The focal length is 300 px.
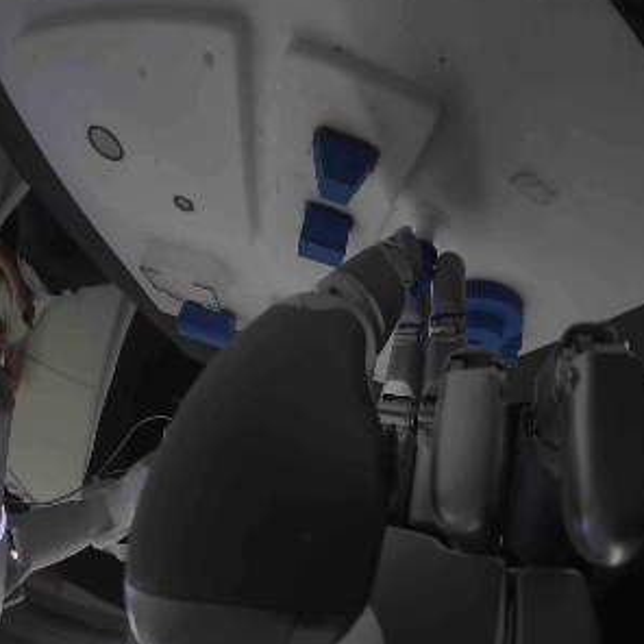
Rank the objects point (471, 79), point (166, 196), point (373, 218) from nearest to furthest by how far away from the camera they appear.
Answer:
point (471, 79)
point (373, 218)
point (166, 196)

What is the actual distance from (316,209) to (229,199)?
0.155ft

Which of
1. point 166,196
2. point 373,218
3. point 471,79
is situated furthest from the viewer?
point 166,196

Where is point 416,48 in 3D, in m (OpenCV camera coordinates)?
(0.027, -0.068, 0.075)

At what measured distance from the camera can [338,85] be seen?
8.4 centimetres

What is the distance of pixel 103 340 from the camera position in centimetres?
142.4

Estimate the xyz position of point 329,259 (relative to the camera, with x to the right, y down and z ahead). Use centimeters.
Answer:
(0.3, -2.3, 13.9)

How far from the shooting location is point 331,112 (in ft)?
0.305

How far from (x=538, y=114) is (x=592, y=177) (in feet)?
0.113

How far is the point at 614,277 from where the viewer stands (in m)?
0.113

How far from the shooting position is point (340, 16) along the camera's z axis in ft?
0.241

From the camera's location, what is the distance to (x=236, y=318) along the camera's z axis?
1.092ft

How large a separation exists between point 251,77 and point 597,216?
14.8 cm

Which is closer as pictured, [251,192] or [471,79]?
[471,79]

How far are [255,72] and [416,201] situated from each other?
8.0 cm

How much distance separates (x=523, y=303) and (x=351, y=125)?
143 millimetres

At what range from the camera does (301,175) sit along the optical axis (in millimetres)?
121

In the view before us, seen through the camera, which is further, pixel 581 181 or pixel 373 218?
pixel 373 218

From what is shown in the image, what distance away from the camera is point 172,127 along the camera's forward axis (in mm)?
112

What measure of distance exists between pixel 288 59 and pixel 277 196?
2.33 inches

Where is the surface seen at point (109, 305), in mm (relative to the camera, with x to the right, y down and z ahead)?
(-1195, -94, 1462)

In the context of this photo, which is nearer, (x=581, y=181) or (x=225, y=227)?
(x=581, y=181)

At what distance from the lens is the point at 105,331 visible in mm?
1434
